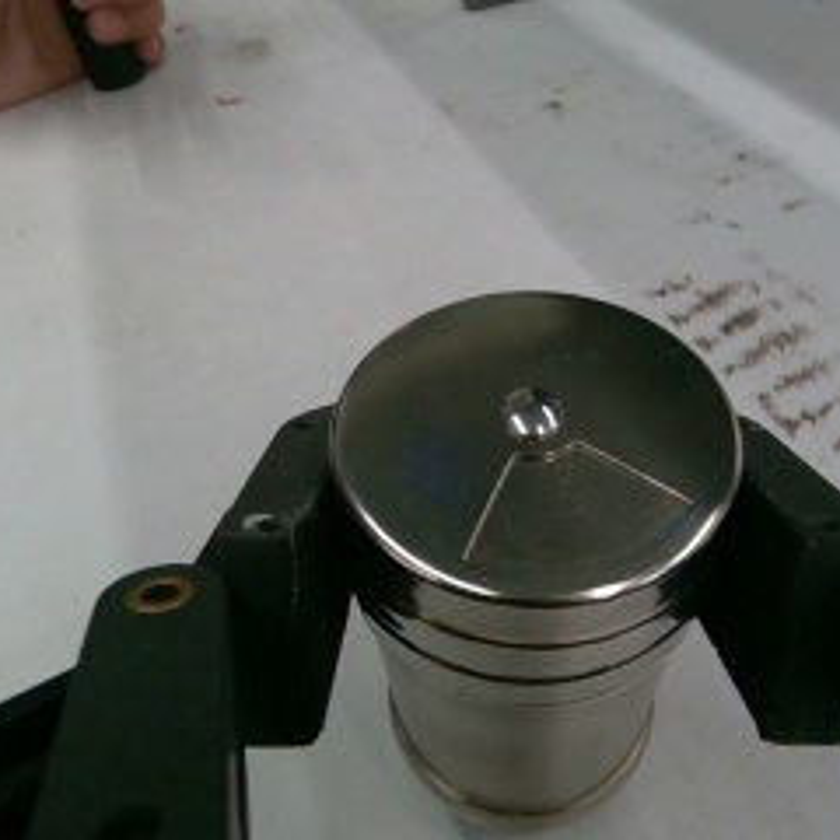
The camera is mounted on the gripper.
Q1. the silver metal canister, width
(in cm) Answer in a sentence.
A1. To fit around the silver metal canister, the fingers should spread 3.6 cm.

Q2. Find the depth of the silver metal canister. (in cm) Answer in a sentence.
A2. The camera sees the silver metal canister at a depth of 7.9 cm.

